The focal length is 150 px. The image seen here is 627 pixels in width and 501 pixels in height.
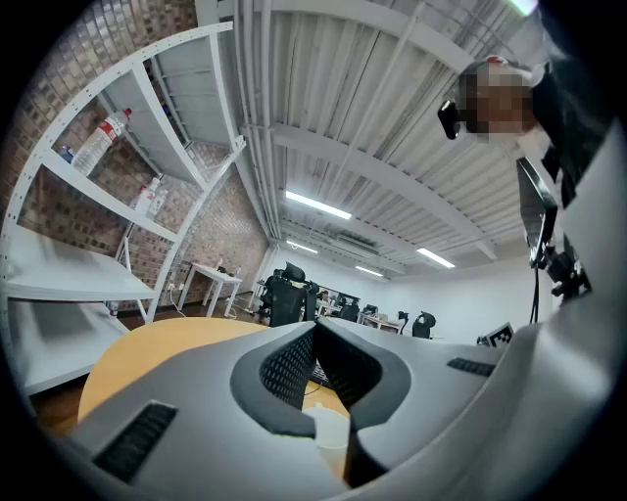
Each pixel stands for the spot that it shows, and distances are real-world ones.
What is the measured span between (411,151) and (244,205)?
9.578 feet

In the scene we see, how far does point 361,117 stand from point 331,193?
152.0 centimetres

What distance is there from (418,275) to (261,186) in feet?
16.42

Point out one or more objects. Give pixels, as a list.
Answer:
- cup [331,434]

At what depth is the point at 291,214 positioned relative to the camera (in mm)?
4195

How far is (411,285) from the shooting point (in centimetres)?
428.2

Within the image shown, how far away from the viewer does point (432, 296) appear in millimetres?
3494

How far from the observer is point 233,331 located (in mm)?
529

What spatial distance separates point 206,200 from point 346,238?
11.301 ft

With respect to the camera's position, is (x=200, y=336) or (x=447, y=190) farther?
(x=447, y=190)

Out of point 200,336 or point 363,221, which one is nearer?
point 200,336

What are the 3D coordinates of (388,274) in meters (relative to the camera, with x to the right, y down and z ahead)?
(2.551, 0.866, 4.774)

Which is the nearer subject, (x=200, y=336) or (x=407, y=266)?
(x=200, y=336)

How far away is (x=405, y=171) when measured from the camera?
70.44 inches

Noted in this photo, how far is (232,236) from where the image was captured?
2704 millimetres

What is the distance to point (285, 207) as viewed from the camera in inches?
153.53

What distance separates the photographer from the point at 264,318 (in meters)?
3.10

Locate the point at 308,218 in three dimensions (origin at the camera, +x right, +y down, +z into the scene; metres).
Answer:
(-0.188, -0.872, 4.092)
